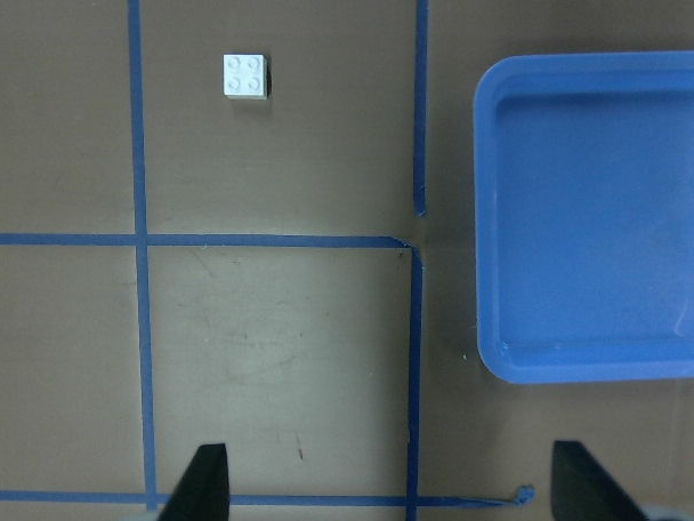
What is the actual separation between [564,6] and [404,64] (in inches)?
5.52

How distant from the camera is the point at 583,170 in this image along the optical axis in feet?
1.48

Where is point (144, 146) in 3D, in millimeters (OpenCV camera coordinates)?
(-173, -97, 452)

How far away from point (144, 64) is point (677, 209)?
0.47 m

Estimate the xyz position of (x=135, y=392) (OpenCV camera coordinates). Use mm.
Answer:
(-191, 119, 479)

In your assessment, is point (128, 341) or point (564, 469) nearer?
point (564, 469)

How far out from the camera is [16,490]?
491 mm

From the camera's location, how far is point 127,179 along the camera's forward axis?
45.5cm

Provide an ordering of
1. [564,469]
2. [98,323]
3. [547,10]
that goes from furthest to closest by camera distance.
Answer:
[98,323], [547,10], [564,469]

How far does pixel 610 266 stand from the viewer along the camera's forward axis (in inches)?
18.19

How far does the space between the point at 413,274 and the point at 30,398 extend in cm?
36.3

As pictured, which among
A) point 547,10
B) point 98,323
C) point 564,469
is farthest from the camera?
point 98,323

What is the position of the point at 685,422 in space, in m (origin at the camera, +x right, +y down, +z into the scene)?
(0.309, 0.148, 0.480)

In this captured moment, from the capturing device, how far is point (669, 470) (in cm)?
48.6

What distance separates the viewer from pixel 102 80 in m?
0.45

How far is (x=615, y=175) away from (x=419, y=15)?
0.21 meters

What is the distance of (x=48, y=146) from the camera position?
45.2cm

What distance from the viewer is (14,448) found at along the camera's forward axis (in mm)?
486

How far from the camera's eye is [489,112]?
417 mm

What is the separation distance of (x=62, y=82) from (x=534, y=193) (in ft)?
1.35

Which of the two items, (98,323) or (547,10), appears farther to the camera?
(98,323)

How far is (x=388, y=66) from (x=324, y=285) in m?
0.19

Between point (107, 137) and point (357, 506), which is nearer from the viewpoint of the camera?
point (107, 137)
